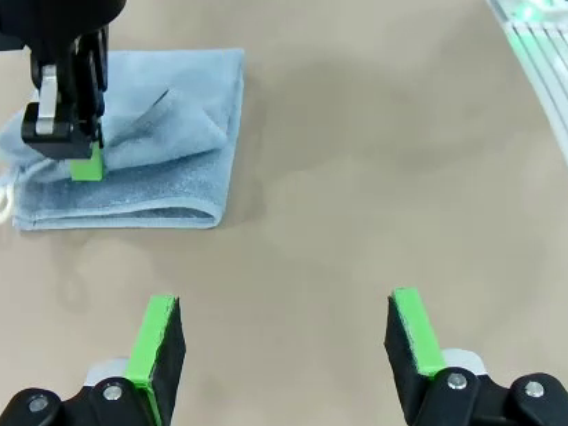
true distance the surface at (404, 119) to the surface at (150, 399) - 0.346 m.
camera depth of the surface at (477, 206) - 0.365 m.
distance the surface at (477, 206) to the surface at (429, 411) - 0.299 m.
